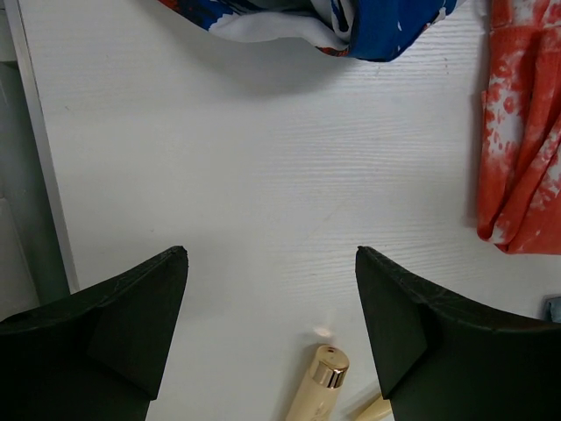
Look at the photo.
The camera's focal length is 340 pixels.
In the actual world, the spot at pixel x=152, y=155 is how far from the spot at pixel x=368, y=300 in cm?
19.9 cm

What depth does the camera see the spot at pixel x=216, y=217 at in cm?
27.9 cm

Is the distance from the camera to the spot at pixel x=368, y=300 greater than the distance to the spot at pixel x=297, y=43? True or false?
false

Can you tell how far the spot at pixel x=112, y=256 is from the camera in cm?
27.3 cm

